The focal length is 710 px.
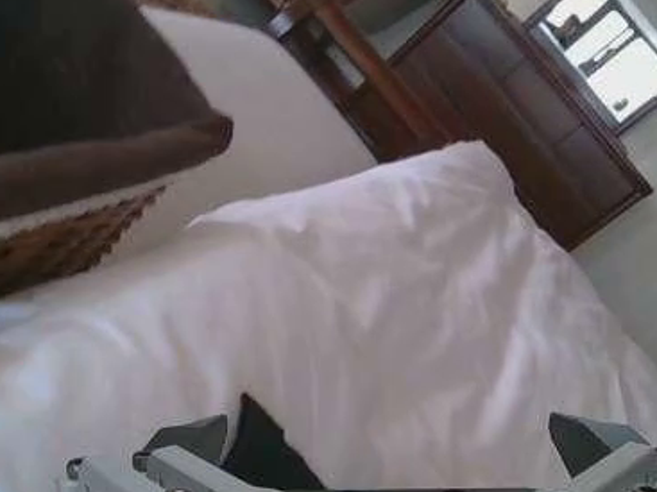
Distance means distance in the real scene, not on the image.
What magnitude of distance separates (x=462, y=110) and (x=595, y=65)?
0.721 metres

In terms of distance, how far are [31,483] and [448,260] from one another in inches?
24.80

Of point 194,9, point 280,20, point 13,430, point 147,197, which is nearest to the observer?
point 13,430

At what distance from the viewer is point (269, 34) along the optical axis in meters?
1.675

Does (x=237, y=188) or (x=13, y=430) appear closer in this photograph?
(x=13, y=430)

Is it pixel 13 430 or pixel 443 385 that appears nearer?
pixel 13 430

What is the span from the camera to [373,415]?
1.475ft

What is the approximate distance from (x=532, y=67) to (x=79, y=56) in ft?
8.660

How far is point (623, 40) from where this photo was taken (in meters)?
3.126

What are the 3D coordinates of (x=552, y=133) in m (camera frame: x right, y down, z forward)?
(0.919, -0.462, 2.875)

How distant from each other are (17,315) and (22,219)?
44 millimetres

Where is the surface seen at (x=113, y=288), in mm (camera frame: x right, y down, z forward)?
(-97, 20, 323)

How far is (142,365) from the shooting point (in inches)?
11.35

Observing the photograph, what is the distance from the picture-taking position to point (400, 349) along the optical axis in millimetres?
541

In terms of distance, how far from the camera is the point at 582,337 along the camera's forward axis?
1087 millimetres

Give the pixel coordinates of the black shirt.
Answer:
(264, 457)

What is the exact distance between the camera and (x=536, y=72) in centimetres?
285.5

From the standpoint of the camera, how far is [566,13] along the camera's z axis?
3.169m
